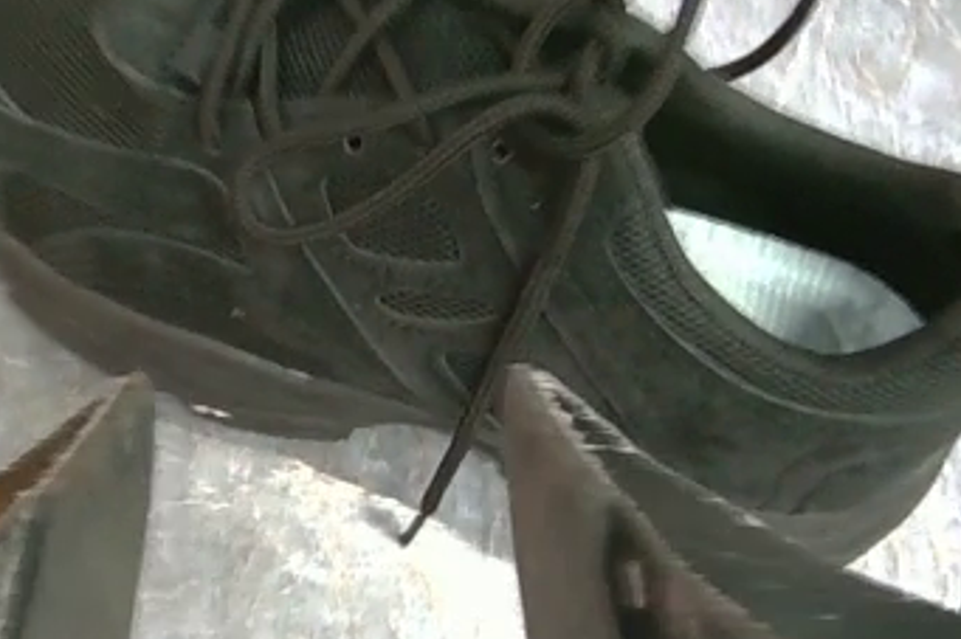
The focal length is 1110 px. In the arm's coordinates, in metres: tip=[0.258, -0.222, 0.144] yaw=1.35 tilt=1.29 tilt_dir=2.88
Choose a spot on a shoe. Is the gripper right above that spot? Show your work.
Shoe: at (314, 190)
Going straight down, the gripper lands at: (258, 554)
Gap right in the image: about 0.005 m
Gap up in the image: about 0.064 m
Image right, in the arm's axes = (cos(yaw), sin(yaw)) = (cos(1.35), sin(1.35)) = (0.219, 0.976)
Image up, in the arm's axes = (-sin(yaw), cos(yaw)) = (-0.976, 0.219)
Move = gap right * image right + gap up * image up = 0.005 * (0.219, 0.976) + 0.064 * (-0.976, 0.219) = (-0.061, 0.019) m
Goal = tip + move = (0.258, -0.222) + (-0.061, 0.019) = (0.197, -0.203) m
Distance to move = sqrt((-0.061)^2 + 0.019^2) = 0.064 m
Lined up (within 0.02 m)? 0.064 >= 0.02, so no
